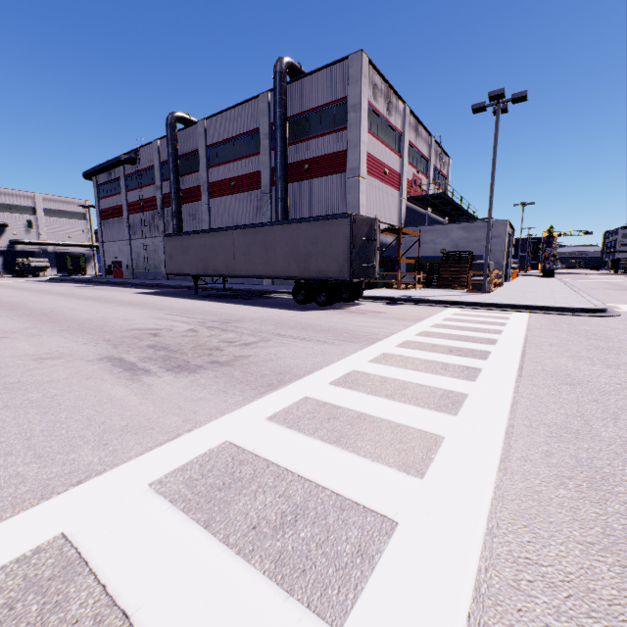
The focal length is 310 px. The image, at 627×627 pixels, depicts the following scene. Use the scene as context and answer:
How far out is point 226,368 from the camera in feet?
18.5

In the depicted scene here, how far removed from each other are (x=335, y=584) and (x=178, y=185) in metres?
34.3

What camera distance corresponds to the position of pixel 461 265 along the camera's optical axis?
76.0 ft

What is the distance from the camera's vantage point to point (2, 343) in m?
7.54

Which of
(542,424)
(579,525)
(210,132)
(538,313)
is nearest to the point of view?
(579,525)

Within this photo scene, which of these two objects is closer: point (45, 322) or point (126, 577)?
point (126, 577)

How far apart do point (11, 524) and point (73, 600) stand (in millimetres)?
981

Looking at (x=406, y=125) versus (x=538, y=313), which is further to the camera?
(x=406, y=125)

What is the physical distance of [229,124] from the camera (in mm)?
27234

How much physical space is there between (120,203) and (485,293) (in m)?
43.1

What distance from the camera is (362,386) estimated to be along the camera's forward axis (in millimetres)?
4797

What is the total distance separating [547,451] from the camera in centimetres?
312

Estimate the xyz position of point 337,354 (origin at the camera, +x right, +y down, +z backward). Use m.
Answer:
(0.50, 0.85, -6.57)

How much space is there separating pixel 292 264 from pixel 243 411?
461 inches

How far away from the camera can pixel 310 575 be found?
1.87m

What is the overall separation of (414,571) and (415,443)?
4.78ft

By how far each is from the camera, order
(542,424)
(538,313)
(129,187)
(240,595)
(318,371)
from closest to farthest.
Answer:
(240,595) → (542,424) → (318,371) → (538,313) → (129,187)

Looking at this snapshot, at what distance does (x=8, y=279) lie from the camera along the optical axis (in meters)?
44.9

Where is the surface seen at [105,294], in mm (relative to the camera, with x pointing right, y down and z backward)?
(-13821, -1268, -20812)

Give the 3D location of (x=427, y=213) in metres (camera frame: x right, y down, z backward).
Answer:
(12.25, -10.78, -33.66)

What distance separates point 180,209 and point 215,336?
27009mm

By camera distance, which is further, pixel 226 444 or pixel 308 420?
pixel 308 420

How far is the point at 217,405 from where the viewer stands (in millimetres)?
4164
